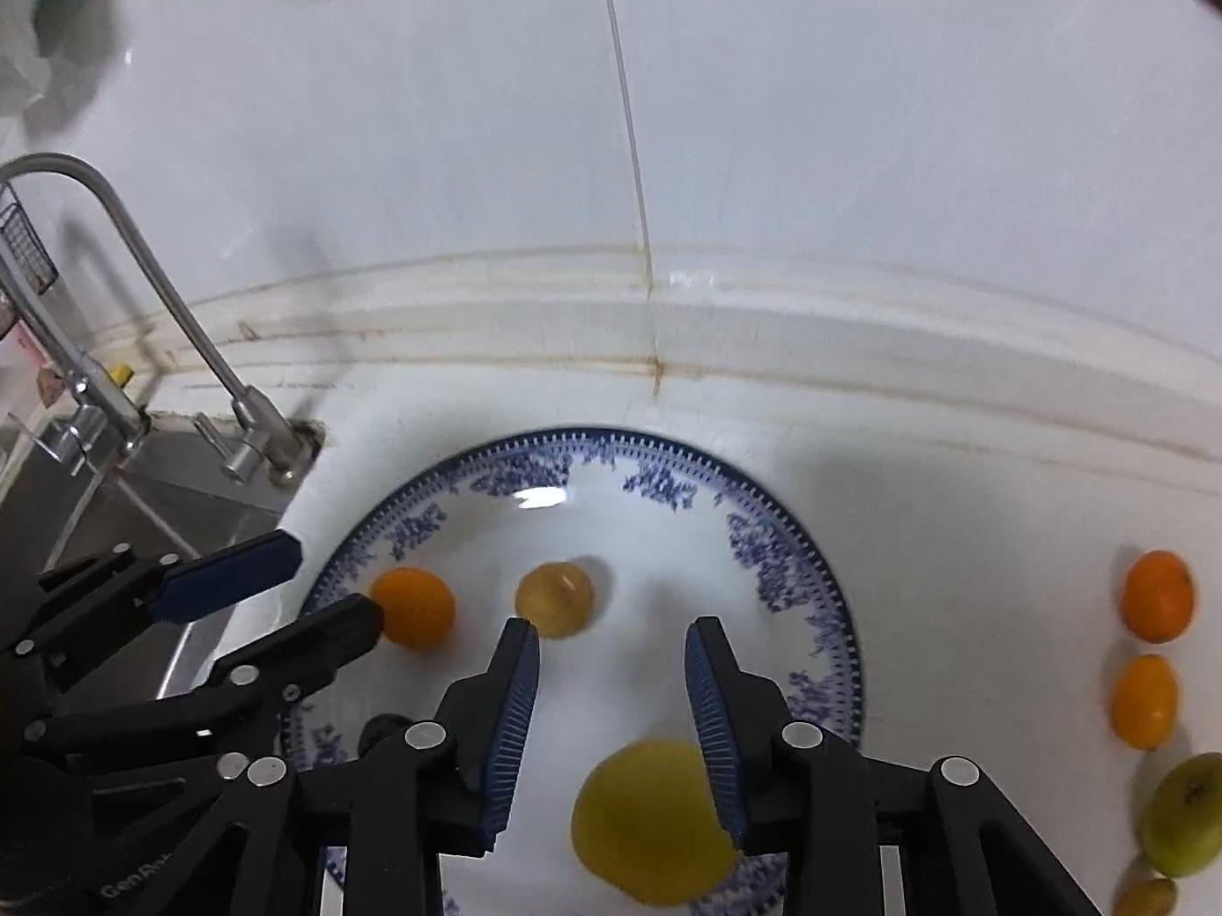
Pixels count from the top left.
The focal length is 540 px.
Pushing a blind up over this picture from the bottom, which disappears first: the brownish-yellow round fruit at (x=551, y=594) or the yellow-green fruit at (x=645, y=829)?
the yellow-green fruit
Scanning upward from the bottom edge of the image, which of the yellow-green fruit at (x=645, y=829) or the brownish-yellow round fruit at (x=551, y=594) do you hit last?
the brownish-yellow round fruit
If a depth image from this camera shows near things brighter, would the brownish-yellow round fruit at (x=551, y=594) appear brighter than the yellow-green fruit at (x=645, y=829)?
no
